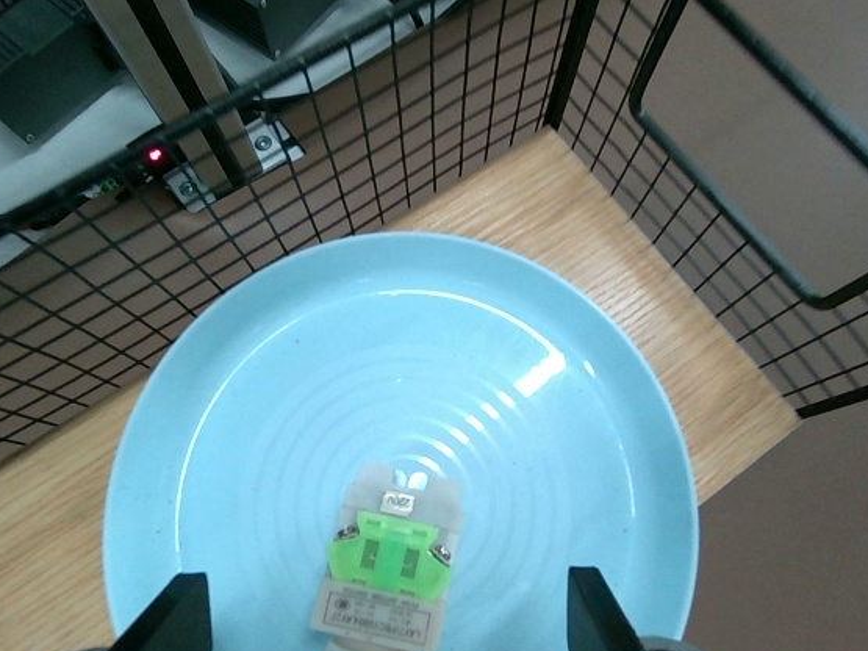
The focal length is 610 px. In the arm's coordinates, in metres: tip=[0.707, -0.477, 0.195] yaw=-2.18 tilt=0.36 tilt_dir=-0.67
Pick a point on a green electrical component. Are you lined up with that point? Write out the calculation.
Green electrical component: pixel (391, 554)
Going straight down, the gripper lands at: (393, 580)
Offset right in the image ≈ -0.001 m
Offset up in the image ≈ 0.007 m
Image right, in the arm's axes = (cos(yaw), sin(yaw)) = (cos(-2.18), sin(-2.18)) = (-0.572, -0.820)
Image up, in the arm's axes = (-sin(yaw), cos(yaw)) = (0.820, -0.572)
Move = offset right * image right + offset up * image up = -0.001 * (-0.572, -0.820) + 0.007 * (0.820, -0.572) = (0.006, -0.003) m
Target = tip + move = (0.707, -0.477) + (0.006, -0.003) = (0.713, -0.480) m
Length of the move = sqrt(0.006^2 + (-0.003)^2) = 0.007 m
Lined up (within 0.02 m)? 0.007 < 0.02, so yes
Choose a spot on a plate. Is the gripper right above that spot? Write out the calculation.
Plate: pixel (410, 351)
Going straight down, the gripper lands at: (393, 580)
Offset right in the image ≈ 0.005 m
Offset up in the image ≈ 0.077 m
Image right, in the arm's axes = (cos(yaw), sin(yaw)) = (cos(-2.18), sin(-2.18)) = (-0.572, -0.820)
Image up, in the arm's axes = (-sin(yaw), cos(yaw)) = (0.820, -0.572)
Move = offset right * image right + offset up * image up = 0.005 * (-0.572, -0.820) + 0.077 * (0.820, -0.572) = (0.060, -0.048) m
Target = tip + move = (0.707, -0.477) + (0.060, -0.048) = (0.767, -0.525) m
Length of the move = sqrt(0.060^2 + (-0.048)^2) = 0.077 m
Lined up (within 0.02 m)? 0.077 >= 0.02, so no
